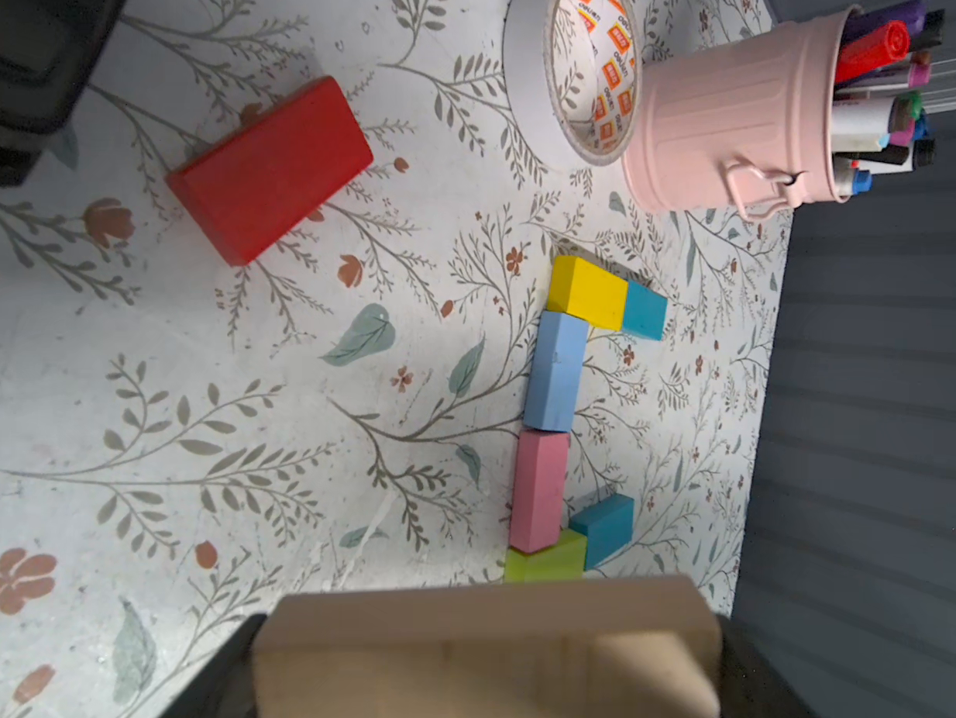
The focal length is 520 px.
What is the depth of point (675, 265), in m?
0.405
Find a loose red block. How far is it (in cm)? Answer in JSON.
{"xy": [270, 170], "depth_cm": 15.9}
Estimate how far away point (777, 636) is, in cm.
62.3
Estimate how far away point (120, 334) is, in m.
0.148
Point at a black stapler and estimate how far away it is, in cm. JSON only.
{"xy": [1, 12], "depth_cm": 9.3}
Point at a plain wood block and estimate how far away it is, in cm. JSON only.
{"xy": [484, 680], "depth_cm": 7.9}
